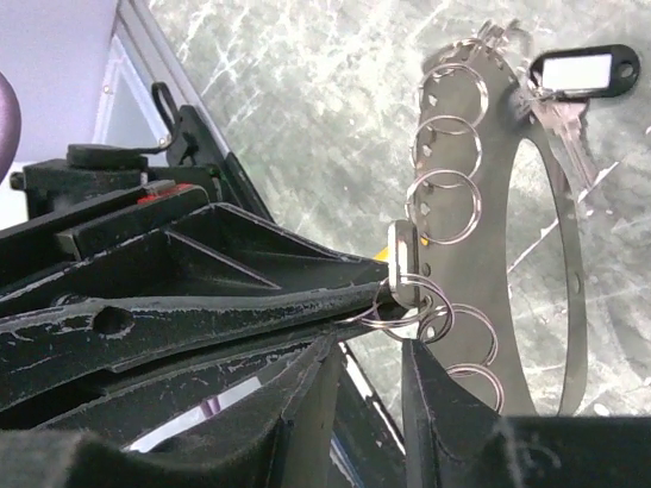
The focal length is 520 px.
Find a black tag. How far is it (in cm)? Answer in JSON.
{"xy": [587, 72], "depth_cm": 23.0}
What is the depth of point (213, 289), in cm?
16.1
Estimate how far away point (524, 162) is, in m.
0.263
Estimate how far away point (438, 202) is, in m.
0.163
